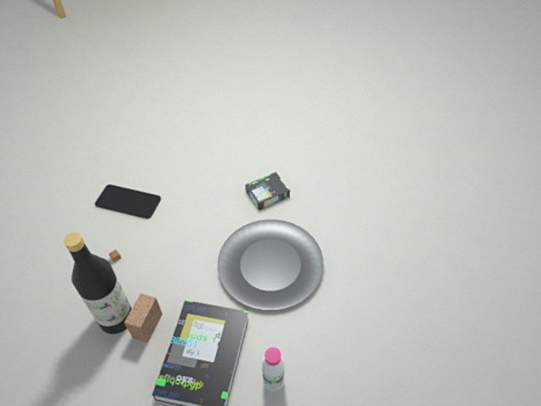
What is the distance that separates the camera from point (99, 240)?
123.0 cm

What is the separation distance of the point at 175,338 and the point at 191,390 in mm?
114

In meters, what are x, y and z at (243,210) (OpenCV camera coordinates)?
(-0.070, 0.018, 1.284)

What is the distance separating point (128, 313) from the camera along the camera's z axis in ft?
3.485

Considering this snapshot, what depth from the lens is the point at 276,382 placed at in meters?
0.960

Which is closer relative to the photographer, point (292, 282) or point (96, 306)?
point (96, 306)

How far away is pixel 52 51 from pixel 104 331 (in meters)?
1.115

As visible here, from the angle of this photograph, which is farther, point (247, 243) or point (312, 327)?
point (247, 243)

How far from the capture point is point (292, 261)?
1.180m

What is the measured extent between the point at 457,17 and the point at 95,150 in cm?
136.6

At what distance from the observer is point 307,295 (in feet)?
3.647

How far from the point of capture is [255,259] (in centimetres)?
118.5

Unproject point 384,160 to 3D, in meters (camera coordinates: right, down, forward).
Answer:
(0.316, -0.118, 1.390)

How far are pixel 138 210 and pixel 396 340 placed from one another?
0.697m

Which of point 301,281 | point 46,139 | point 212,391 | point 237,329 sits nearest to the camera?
point 212,391

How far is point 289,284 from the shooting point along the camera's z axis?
1141mm

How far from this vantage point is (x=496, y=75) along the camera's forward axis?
63.84 inches
